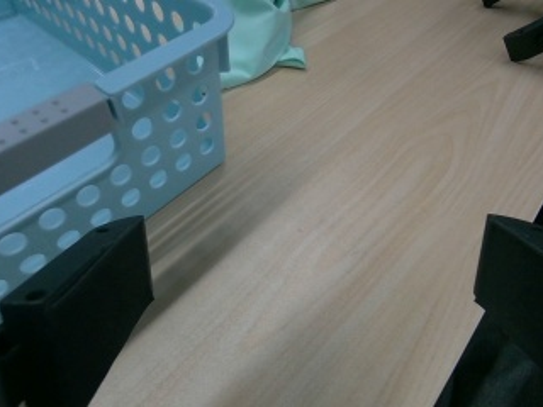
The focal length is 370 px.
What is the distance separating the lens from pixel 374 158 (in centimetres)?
19.1

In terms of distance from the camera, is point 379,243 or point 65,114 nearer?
point 65,114

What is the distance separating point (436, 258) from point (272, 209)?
0.075 meters

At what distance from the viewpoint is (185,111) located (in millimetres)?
167

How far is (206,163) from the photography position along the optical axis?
0.187 meters

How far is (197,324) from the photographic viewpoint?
13.9cm

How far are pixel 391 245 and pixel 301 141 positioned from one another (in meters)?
0.074

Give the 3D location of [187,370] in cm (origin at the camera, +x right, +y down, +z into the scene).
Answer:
(-2.9, 5.8, 12.9)

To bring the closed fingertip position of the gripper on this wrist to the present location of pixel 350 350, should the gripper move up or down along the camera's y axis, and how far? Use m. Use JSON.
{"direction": "down", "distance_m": 0.046}

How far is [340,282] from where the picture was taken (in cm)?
14.9

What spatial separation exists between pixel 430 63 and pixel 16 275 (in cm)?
26.1

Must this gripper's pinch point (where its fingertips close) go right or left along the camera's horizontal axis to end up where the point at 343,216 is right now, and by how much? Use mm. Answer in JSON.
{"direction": "right", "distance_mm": 20}

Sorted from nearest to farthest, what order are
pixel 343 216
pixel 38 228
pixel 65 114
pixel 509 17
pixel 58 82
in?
pixel 65 114
pixel 38 228
pixel 343 216
pixel 58 82
pixel 509 17

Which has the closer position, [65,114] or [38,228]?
[65,114]

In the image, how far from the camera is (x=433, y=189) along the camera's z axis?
179 millimetres

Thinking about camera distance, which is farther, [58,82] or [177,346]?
[58,82]

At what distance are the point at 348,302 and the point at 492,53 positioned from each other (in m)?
0.223

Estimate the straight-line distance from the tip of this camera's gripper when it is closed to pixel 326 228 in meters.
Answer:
0.053

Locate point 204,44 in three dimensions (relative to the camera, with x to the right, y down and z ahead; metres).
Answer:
(-0.026, -0.063, 0.147)

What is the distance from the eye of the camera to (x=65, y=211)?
5.82 inches

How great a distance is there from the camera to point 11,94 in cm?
22.4

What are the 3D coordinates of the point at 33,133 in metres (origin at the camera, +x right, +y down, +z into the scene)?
(-0.075, -0.022, 0.118)

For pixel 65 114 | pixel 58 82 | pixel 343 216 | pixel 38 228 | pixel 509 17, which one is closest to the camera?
pixel 65 114

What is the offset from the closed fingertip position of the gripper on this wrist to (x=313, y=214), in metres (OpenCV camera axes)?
(0.006, -0.003, 0.056)

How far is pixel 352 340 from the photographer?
0.135m

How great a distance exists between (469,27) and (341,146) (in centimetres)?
17.4
